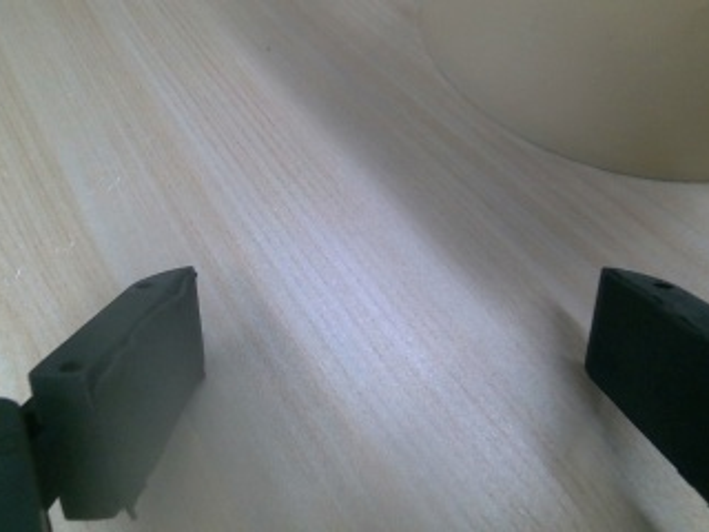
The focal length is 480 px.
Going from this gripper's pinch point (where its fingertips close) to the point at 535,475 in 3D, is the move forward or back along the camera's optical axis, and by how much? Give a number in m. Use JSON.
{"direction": "back", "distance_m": 0.020}

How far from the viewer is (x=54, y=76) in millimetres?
145

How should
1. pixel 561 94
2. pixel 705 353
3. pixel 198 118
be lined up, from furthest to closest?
pixel 198 118 → pixel 561 94 → pixel 705 353

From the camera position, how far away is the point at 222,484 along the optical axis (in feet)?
0.30

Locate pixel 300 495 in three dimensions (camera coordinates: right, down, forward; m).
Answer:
(-0.010, 0.043, 0.090)

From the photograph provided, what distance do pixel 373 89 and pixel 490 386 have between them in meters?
0.09

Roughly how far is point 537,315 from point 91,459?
0.09 m

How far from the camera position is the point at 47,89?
0.14 metres

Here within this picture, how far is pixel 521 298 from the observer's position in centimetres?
11.0

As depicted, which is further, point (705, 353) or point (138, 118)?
point (138, 118)

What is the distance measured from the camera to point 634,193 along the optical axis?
0.406 ft

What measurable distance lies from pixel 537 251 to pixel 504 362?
0.03 meters

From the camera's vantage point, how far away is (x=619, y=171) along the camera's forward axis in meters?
0.13

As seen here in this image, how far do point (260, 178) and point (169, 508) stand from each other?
3.09 inches

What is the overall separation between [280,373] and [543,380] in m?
0.06

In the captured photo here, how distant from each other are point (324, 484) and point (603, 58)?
0.346ft

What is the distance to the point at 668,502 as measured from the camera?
0.09 m

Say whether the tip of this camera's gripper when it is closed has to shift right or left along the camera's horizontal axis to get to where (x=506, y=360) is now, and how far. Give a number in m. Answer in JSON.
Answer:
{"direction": "right", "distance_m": 0.024}

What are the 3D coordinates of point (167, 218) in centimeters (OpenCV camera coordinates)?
(-4.7, -1.2, 12.0)

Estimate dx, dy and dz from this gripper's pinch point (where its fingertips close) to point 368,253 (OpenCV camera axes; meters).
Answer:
(-0.005, -0.011, 0.003)

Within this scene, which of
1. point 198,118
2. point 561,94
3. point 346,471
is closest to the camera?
point 346,471

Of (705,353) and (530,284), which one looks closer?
(705,353)

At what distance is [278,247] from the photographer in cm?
11.6

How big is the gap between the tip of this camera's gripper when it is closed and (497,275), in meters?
0.03

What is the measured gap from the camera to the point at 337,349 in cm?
10.4

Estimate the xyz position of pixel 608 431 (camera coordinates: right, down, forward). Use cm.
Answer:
(5.1, 3.3, 9.6)
